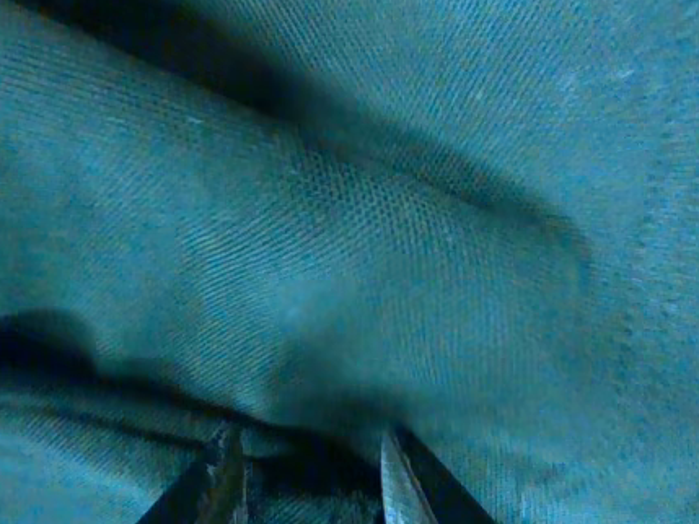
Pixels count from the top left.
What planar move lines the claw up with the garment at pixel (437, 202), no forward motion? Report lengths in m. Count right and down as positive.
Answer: 0.017, -0.045
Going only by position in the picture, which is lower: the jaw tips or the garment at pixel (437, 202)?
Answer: the jaw tips
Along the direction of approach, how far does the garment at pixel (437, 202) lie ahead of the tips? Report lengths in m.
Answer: 0.006
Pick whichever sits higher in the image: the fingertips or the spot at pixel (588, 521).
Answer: the fingertips
